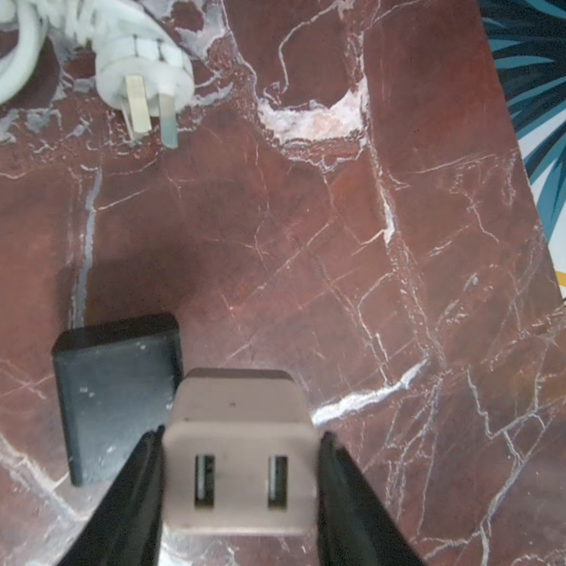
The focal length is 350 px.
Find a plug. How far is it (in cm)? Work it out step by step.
Position in the image: (240, 440)
Endpoints: (164, 450), (317, 454)
Size in the image = √((317 - 164)² + (454 - 450)²) = 153 px
Real size ≈ 3.7 cm
Distance from the camera = focal length × real size / size in the image = 350 × 3.7 / 153 = 8.5 cm
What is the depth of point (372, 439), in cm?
20.9
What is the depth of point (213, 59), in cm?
16.3
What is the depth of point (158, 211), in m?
0.161
